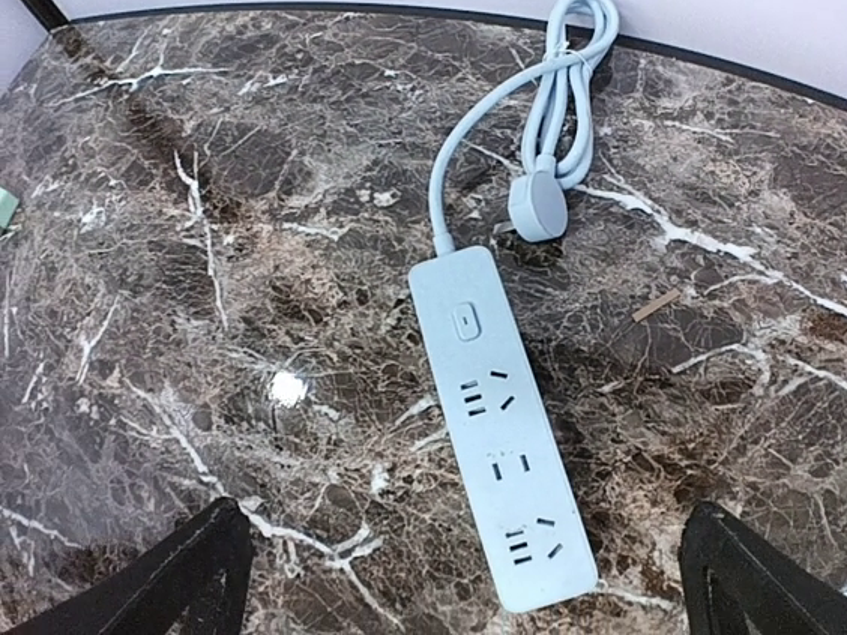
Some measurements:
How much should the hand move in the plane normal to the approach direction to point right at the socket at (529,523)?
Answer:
right: 1.0 in, then down: 3.8 in
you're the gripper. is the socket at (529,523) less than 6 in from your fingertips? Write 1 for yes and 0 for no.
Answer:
1
